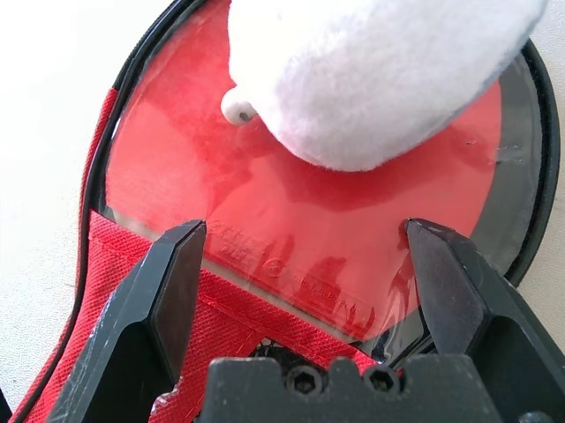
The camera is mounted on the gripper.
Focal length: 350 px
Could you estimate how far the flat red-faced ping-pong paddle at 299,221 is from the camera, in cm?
Approximately 13.2 cm.
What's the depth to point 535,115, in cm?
Somewhere near 13.0 cm.
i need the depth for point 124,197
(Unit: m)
Maybe 0.149 m.
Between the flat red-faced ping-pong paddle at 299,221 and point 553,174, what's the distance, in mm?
Around 92 mm, point to point.
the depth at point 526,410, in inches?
Its depth is about 2.5 in.
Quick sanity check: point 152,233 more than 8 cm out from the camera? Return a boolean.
True
